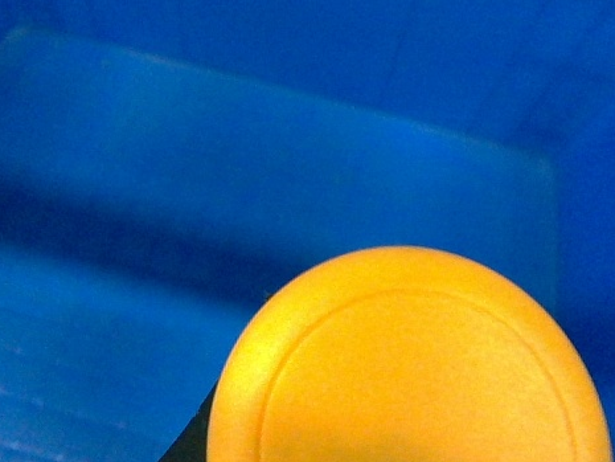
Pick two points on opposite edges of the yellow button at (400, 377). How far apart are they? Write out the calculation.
Actual size ≈ 4.6 cm
Endpoints: (220, 377), (590, 377)
Apparent size = 590 − 220 = 370 px
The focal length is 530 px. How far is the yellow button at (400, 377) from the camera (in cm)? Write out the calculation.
Depth = focal length × actual size / apparent size = 530 × 4.6 / 370 = 6.6 cm
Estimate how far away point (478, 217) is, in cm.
34.3
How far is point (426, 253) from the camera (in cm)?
6.8
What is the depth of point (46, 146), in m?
0.343
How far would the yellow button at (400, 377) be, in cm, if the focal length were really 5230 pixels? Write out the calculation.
Depth = focal length × actual size / apparent size = 5230 × 4.6 / 370 = 65.0 cm
